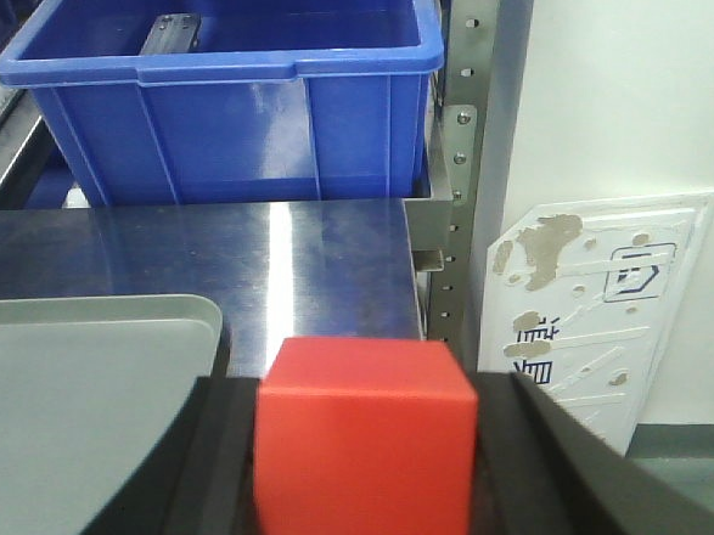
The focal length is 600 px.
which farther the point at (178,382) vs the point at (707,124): the point at (707,124)
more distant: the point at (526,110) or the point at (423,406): the point at (526,110)
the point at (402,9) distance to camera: 63 centimetres
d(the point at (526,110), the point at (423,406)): 73 centimetres
